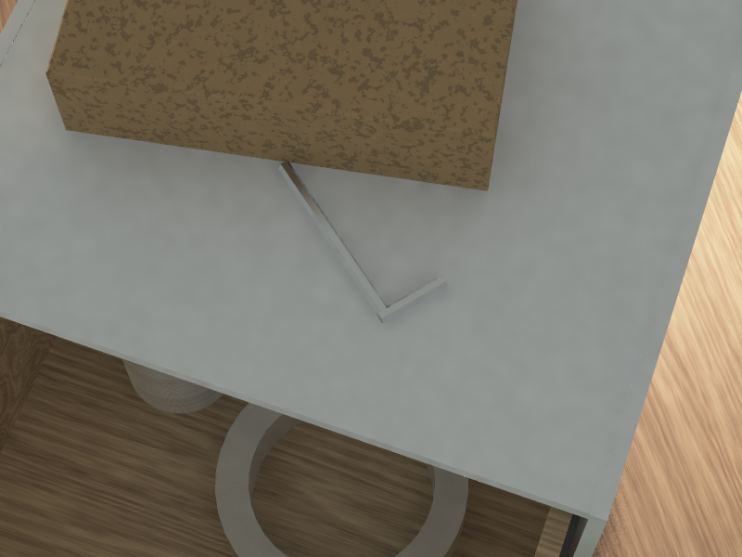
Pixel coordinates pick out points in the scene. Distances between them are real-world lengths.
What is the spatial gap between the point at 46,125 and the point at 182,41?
0.068 meters

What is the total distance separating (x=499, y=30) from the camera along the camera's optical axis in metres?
0.560

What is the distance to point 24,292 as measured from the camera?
1.856ft

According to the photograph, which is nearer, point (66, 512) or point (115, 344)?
point (115, 344)

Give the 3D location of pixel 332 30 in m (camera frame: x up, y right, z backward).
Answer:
(0.085, -0.013, -0.561)

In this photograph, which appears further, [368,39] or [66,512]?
[66,512]

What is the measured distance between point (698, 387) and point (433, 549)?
58.9 cm

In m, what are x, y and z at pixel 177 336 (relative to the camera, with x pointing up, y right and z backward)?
(-0.020, -0.066, -0.559)

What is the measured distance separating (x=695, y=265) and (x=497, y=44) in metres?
0.718

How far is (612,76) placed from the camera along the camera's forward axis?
0.599 meters

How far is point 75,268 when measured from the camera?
0.569 meters

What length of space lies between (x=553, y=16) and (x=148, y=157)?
15.9cm

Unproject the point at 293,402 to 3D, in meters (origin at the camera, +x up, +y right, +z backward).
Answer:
(-0.041, -0.026, -0.548)

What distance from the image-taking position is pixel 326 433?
27.58 inches

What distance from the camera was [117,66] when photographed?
21.87 inches

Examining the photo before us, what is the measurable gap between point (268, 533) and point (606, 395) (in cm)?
19.3

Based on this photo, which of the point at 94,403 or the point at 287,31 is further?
the point at 94,403

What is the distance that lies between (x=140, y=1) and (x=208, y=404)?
0.203 meters

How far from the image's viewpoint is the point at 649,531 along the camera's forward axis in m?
1.158

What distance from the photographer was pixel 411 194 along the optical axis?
0.580 meters

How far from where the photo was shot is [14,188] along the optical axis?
22.93 inches
